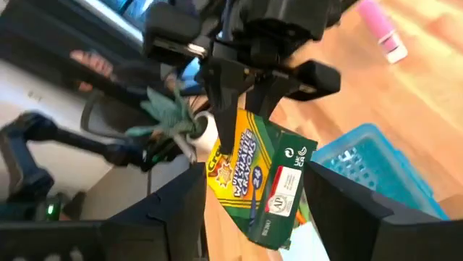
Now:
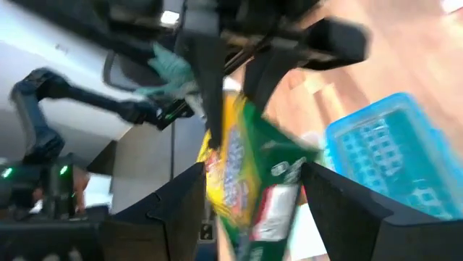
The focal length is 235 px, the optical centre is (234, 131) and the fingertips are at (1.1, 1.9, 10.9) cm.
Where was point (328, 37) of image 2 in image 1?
[313, 73]
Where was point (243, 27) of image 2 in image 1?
[253, 61]
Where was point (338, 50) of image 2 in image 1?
[320, 83]
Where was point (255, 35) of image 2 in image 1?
[257, 68]
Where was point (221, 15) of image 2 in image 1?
[238, 51]
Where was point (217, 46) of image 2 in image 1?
[239, 69]
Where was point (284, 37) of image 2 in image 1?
[280, 70]
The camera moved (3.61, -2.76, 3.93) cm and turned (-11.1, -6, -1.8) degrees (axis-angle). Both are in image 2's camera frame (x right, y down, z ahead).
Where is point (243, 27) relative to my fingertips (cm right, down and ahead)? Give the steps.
Same point in image 1: (253, 61)
Lens distortion: small
Corrected for the turn = (253, 61) rotated by (11.1, 6, 1.8) degrees = (284, 7)
Parallax in x = 284 − 243 = 41 px
Pixels from centre = 284 − 234 = 50 px
Depth = (focal length × move right − pixels from centre × move ahead) ÷ parallax = (235 × 3.61 − 50 × 3.93) ÷ 41 = (848.35 − 196.5) ÷ 41 = 651.85 ÷ 41 = 15.9 cm
Right of the camera = (x − centre x) × depth ÷ focal length = (243 − 234) × 15.9 ÷ 235 = 0.6 cm
Down from the camera = (y − centre y) × depth ÷ focal length = (27 − 131) × 15.9 ÷ 235 = -7.0 cm
From the fingertips = (right, down, depth) − fingertips = (0.6, -7.0, 15.9) − (1.1, 1.9, 10.9) = (-0.5, -8.9, 5.0) cm
Would closing now pinch that exact spot? no
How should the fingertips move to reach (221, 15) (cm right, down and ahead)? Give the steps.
Same point in image 1: (238, 51)
Lens distortion: small
Corrected for the turn = (238, 51) rotated by (11.1, 6, 1.8) degrees = (268, -5)
Parallax in x = 268 − 221 = 47 px
Pixels from centre = 268 − 234 = 34 px
Depth = (focal length × move right − pixels from centre × move ahead) ÷ parallax = (235 × 3.61 − 34 × 3.93) ÷ 47 = (848.35 − 133.62) ÷ 47 = 714.73 ÷ 47 = 15.2 cm
Right of the camera = (x − centre x) × depth ÷ focal length = (221 − 234) × 15.2 ÷ 235 = -0.8 cm
Down from the camera = (y − centre y) × depth ÷ focal length = (15 − 131) × 15.2 ÷ 235 = -7.5 cm
From the fingertips = (right, down, depth) − fingertips = (-0.8, -7.5, 15.2) − (1.1, 1.9, 10.9) = (-1.9, -9.4, 4.3) cm
Would closing now pinch that exact spot? no
